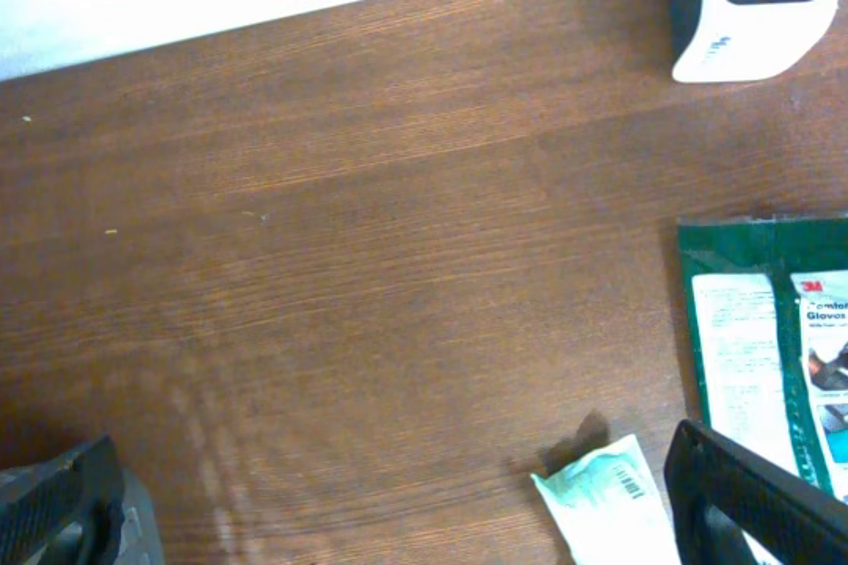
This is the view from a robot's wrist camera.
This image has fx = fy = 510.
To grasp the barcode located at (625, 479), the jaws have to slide right.
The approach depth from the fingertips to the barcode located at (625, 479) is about 180 millimetres.
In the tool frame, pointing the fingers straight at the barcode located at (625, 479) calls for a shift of 166 millimetres right and 199 millimetres down.
